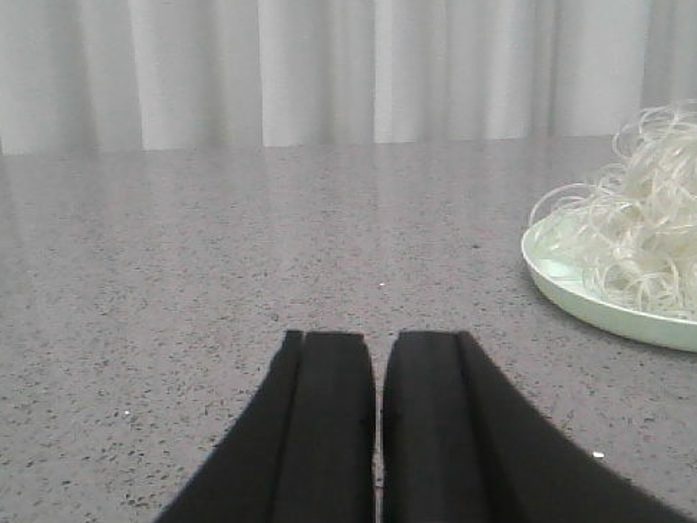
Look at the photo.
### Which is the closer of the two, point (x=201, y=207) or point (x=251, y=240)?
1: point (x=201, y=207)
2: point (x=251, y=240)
2

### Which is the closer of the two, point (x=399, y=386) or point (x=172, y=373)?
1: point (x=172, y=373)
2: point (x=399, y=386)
2

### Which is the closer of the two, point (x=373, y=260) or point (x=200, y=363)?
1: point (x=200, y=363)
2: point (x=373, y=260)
1

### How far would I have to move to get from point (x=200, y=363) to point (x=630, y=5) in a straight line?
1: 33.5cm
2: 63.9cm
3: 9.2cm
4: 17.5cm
2

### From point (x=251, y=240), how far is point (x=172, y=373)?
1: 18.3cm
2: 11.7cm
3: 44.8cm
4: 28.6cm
1

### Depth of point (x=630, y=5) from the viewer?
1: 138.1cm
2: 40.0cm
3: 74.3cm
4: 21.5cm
3

